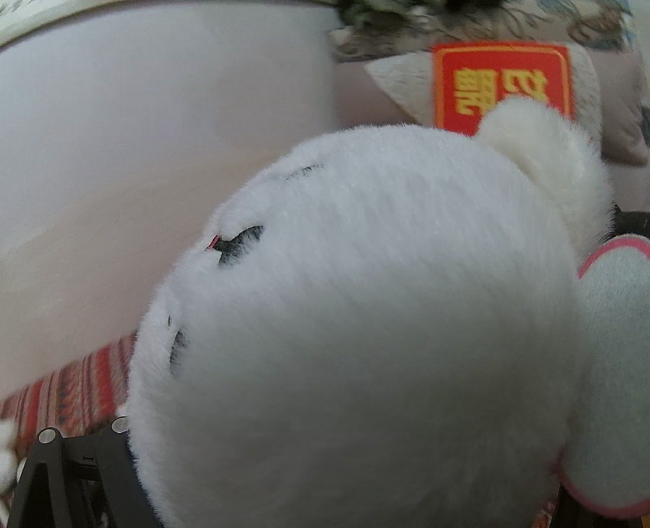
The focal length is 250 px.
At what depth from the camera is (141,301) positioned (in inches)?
23.90

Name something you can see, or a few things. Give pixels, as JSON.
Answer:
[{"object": "white plush toy", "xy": [358, 325]}]
